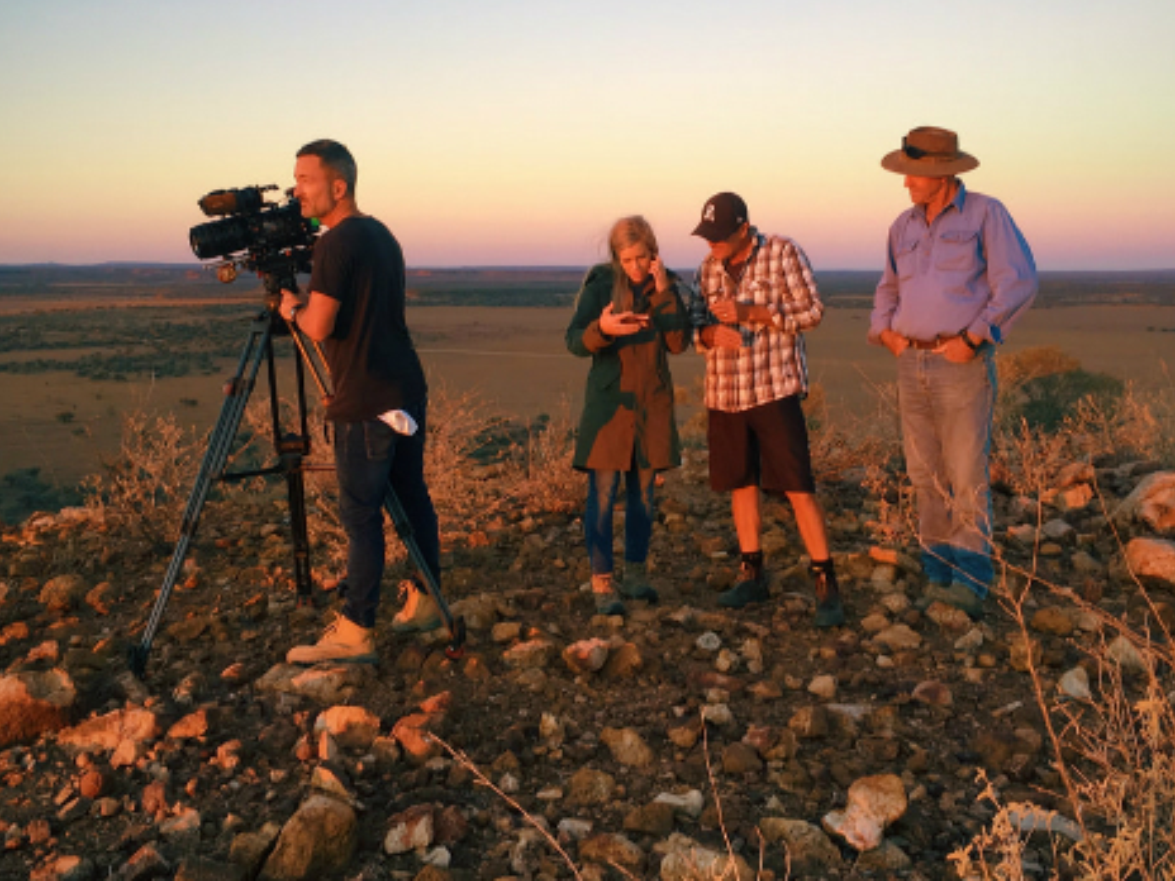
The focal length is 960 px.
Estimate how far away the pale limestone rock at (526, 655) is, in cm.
371.6
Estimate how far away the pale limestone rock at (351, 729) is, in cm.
310.7
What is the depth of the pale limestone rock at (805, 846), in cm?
256.6
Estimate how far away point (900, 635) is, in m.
3.932
